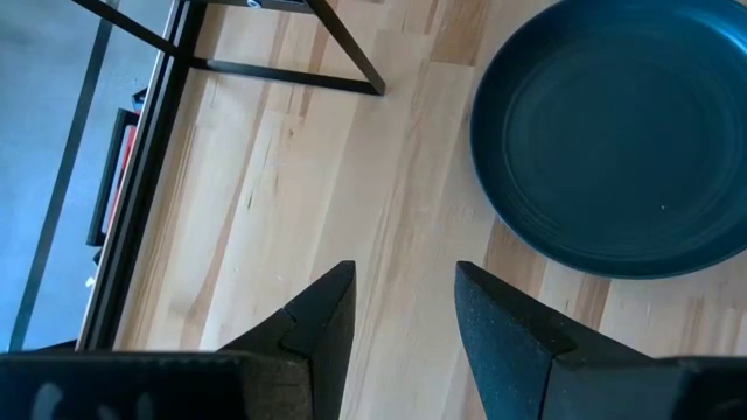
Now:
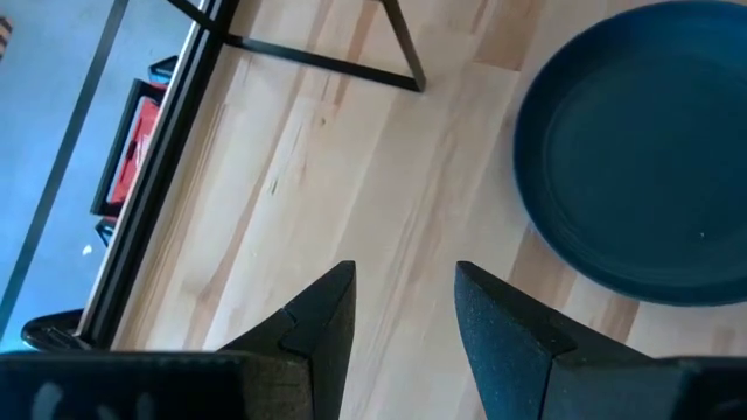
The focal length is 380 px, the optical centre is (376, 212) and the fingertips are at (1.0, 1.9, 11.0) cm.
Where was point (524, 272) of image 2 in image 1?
[497, 262]
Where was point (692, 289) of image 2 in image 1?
[660, 262]
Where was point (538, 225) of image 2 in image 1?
[504, 216]
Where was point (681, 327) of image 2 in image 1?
[653, 299]
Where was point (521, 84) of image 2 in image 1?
[476, 77]
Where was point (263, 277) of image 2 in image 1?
[246, 291]
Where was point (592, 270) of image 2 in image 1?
[562, 254]
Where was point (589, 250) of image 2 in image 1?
[557, 235]
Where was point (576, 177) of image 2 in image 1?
[537, 165]
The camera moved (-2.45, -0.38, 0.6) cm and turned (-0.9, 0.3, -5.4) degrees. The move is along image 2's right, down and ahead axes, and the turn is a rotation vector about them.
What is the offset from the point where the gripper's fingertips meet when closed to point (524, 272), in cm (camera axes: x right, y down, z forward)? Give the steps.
Same point in image 1: (497, 262)
Lens distortion: small
Corrected for the turn = (497, 262) rotated by (0.9, -0.3, 5.4) degrees = (490, 267)
Disparity in x = 490 - 524 = -34 px
Pixels from centre = 490 - 376 = 114 px
Depth = (focal length · move right - pixels from centre · move ahead) / disparity = (380 · (-2.45) - 114 · 0.6) / (-34) = (-931 - 68.4) / (-34) = -999.4 / (-34) = 29.4 cm
Right of the camera ≈ 11.6 cm
Down from the camera ≈ 4.6 cm
Offset = (right, down, depth) - fingertips = (11.6, 4.6, 29.4) - (1.0, 1.9, 11.0) = (10.6, 2.7, 18.4) cm
Between the fingers? no
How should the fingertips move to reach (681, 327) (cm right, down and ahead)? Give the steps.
Same point in image 1: (653, 299)
Lens distortion: small
Corrected for the turn = (653, 299) rotated by (0.9, -0.3, 5.4) degrees = (640, 318)
Disparity in x = 640 - 681 = -41 px
Pixels from centre = 640 - 376 = 264 px
Depth = (focal length · move right - pixels from centre · move ahead) / disparity = (380 · (-2.45) - 264 · 0.6) / (-41) = (-931 - 158.4) / (-41) = -1089.4 / (-41) = 26.6 cm
Right of the camera ≈ 21.7 cm
Down from the camera ≈ 8.1 cm
Offset = (right, down, depth) - fingertips = (21.7, 8.1, 26.6) - (1.0, 1.9, 11.0) = (20.7, 6.2, 15.6) cm
Between the fingers? no
